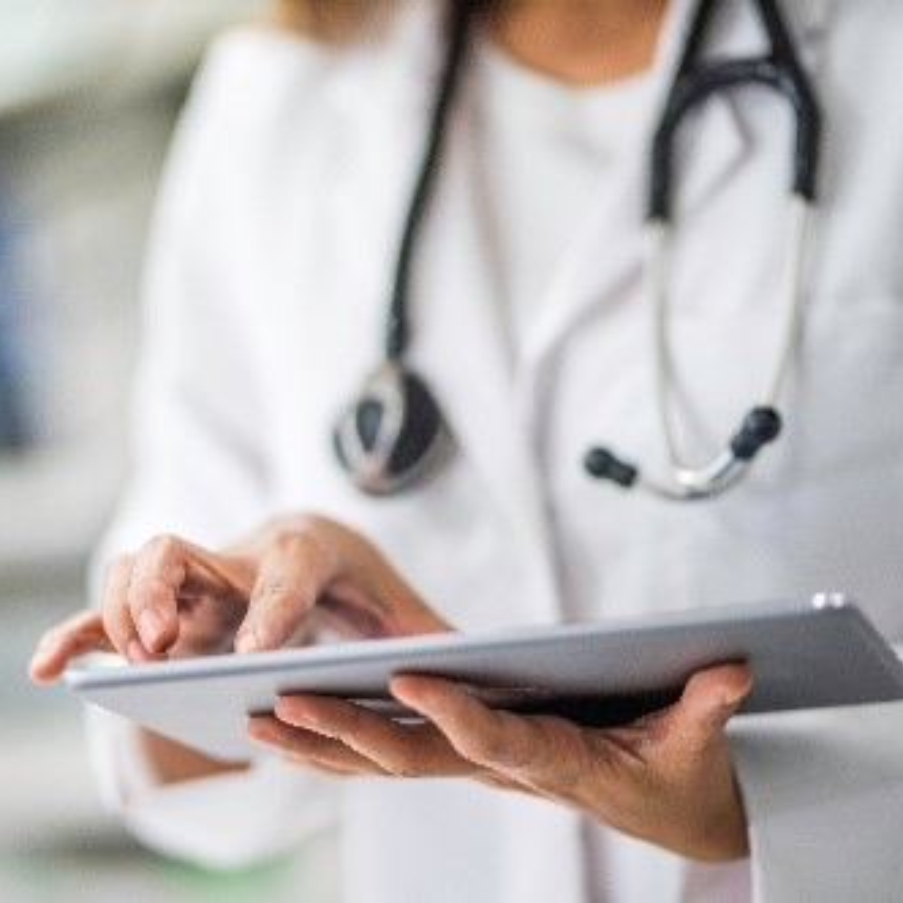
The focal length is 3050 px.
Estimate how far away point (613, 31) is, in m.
1.118
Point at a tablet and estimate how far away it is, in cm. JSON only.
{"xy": [520, 667], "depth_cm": 82.7}
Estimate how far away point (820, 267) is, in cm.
102.8
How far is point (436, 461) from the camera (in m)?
1.090
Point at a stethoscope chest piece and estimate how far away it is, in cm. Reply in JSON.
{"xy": [393, 433], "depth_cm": 108.5}
